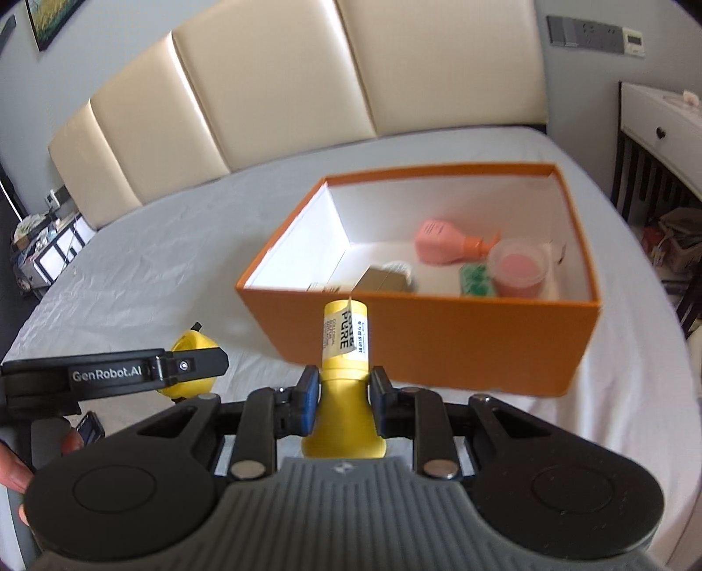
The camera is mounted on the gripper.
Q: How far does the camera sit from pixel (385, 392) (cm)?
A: 10.3 centimeters or so.
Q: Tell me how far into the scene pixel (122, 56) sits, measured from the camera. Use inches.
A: Somewhere near 27.3 inches.
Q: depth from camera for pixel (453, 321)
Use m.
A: Its depth is about 0.217 meters.
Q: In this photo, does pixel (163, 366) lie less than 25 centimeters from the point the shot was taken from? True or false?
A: true
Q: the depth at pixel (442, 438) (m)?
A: 0.068 meters or so.
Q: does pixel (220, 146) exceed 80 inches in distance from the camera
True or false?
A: false
